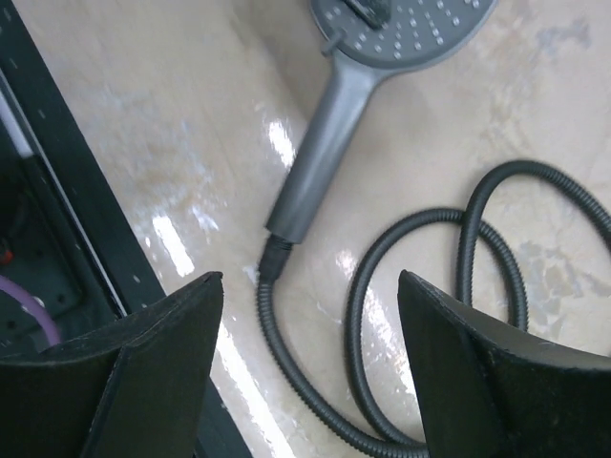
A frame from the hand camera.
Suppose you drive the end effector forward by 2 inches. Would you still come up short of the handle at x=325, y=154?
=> yep
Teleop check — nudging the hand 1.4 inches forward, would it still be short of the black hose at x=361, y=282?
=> yep
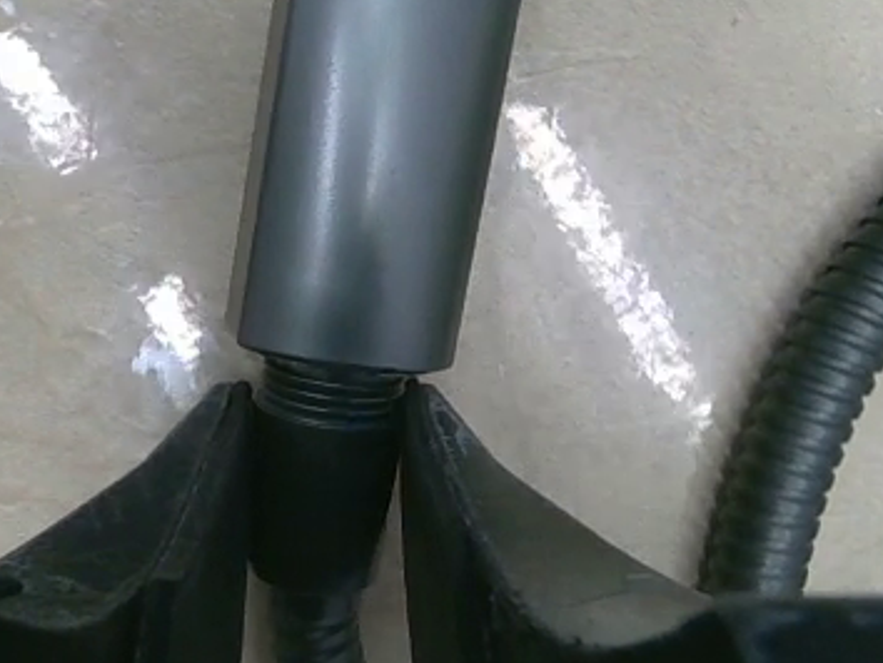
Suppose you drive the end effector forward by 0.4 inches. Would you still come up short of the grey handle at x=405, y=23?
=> yep
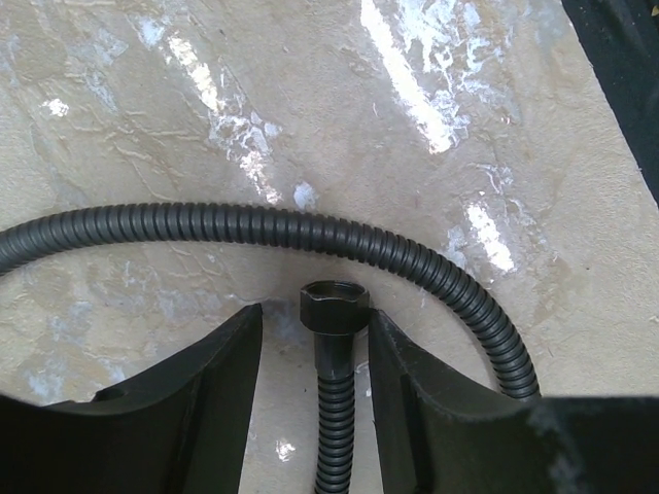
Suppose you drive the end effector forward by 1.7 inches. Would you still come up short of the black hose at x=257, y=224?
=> nope
